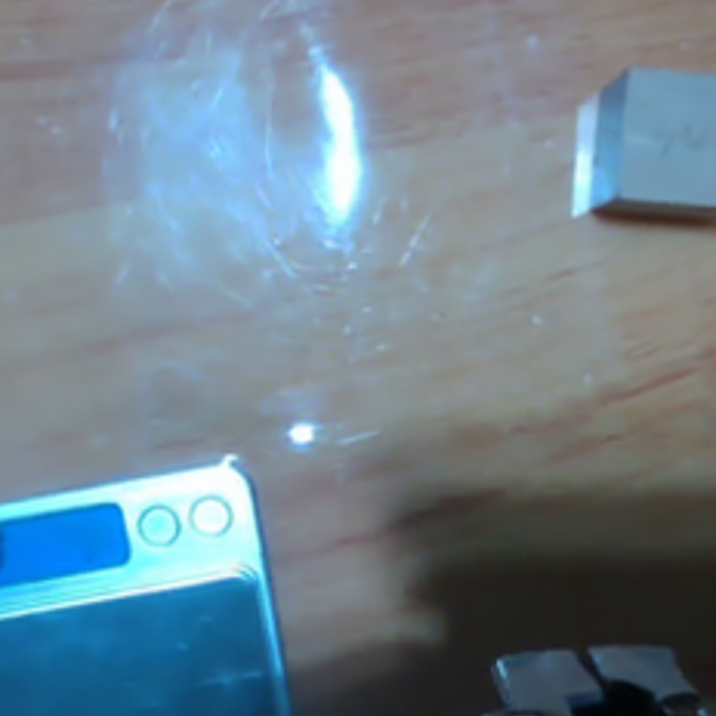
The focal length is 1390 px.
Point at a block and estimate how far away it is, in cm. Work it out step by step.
Pixel: (671, 124)
Edge pixels: (664, 217), (672, 73)
Size in the image = sqrt((672 - 664)^2 + (217 - 73)^2) = 144 px
Actual size: about 3.2 cm
Distance from the camera = focal length * actual size / size in the image = 1390 * 3.2 / 144 = 30.9 cm
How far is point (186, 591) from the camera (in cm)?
33.0
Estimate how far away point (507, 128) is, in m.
0.34
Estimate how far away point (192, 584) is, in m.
0.33
